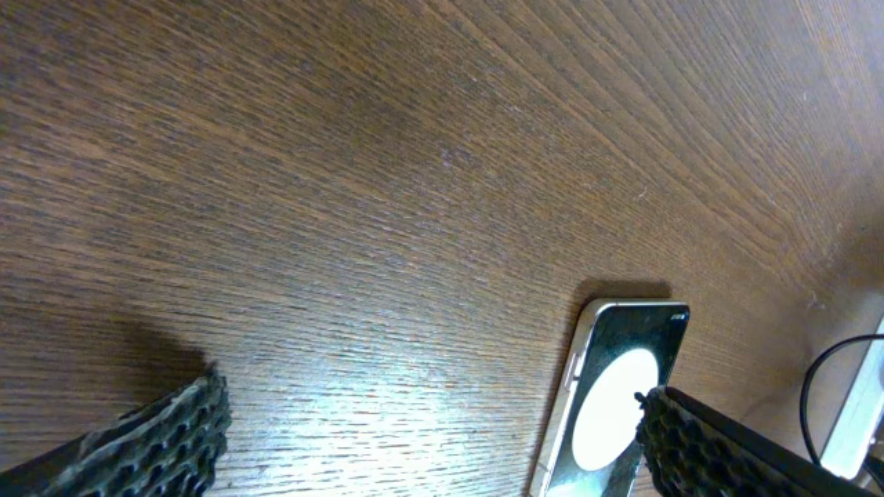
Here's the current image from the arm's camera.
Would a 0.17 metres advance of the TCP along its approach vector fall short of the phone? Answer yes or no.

no

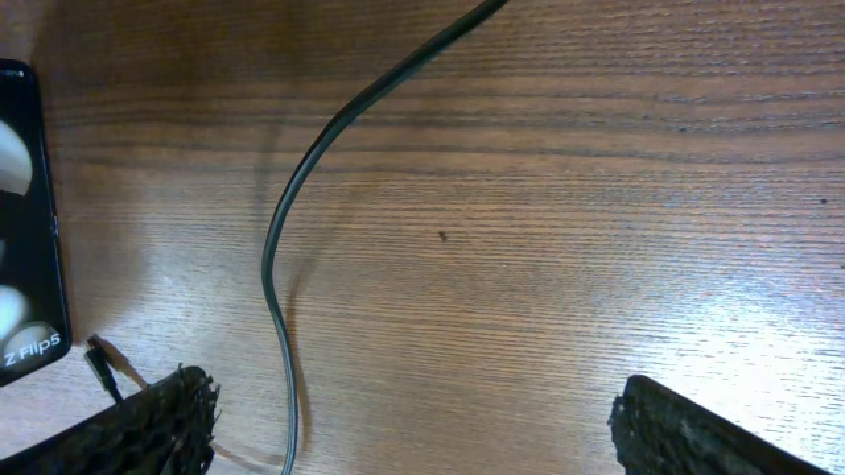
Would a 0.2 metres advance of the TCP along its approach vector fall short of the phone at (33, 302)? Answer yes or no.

no

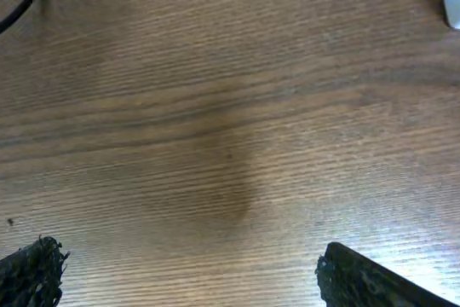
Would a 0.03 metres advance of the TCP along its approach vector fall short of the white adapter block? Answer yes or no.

yes

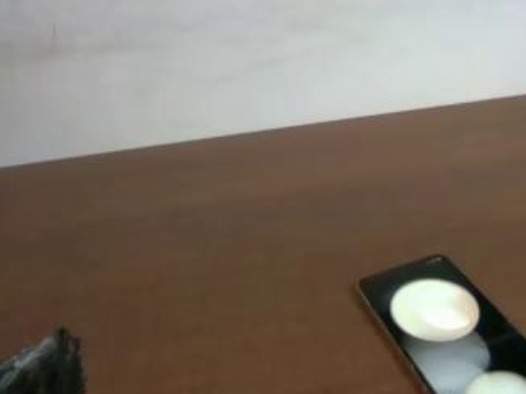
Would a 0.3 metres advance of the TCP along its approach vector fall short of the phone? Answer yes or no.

no

